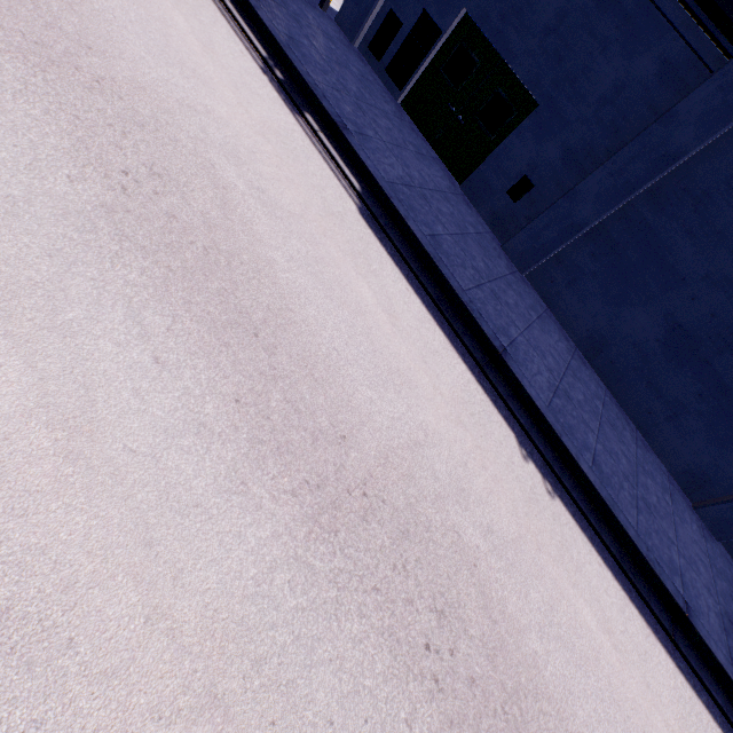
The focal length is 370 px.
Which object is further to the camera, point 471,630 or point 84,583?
point 471,630

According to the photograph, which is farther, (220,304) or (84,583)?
(220,304)

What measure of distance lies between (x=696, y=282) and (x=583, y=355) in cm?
267

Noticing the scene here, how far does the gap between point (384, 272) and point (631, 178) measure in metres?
6.30

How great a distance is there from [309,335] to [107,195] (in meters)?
2.16

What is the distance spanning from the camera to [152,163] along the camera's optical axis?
3734 mm

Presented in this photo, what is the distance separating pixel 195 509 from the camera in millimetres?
2451

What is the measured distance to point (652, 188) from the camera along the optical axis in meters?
7.79

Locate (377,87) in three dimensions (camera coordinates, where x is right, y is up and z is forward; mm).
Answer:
(288, 7378, 9695)

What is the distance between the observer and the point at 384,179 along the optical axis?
6.72 m

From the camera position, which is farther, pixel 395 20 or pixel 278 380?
pixel 395 20

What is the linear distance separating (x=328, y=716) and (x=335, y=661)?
0.28 metres

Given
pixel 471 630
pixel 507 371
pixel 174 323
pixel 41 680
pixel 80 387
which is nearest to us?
pixel 41 680

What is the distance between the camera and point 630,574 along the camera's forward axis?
18.7 feet

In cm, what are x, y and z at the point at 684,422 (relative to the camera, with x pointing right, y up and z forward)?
(754, -132, 870)

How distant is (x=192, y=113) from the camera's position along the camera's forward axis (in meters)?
4.56

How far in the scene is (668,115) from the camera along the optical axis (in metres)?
7.19

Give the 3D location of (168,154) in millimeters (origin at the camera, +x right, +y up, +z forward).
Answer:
(-2127, 2287, 3945)

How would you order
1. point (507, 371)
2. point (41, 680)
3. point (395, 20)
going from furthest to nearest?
point (395, 20), point (507, 371), point (41, 680)

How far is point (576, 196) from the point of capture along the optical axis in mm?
8398

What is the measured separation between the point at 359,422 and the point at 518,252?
775 cm

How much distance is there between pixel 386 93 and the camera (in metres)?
10.0

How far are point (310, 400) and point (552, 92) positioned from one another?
30.6 ft
